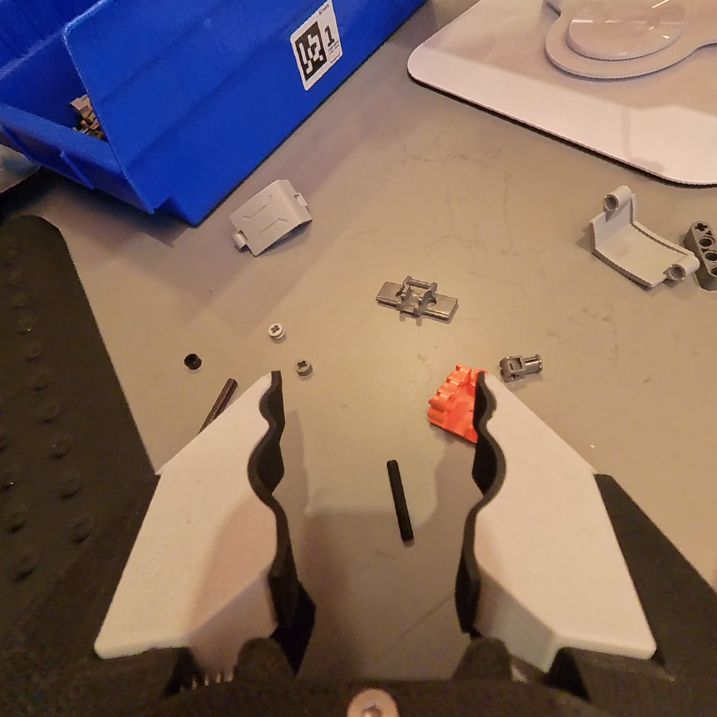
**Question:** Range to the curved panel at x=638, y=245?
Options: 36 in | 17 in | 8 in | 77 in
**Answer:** 8 in

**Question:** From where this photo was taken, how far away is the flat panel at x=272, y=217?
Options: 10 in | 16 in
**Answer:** 10 in

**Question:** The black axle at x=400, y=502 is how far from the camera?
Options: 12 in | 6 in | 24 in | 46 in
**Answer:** 6 in

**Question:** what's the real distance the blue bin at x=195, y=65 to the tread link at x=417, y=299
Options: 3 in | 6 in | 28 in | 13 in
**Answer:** 6 in

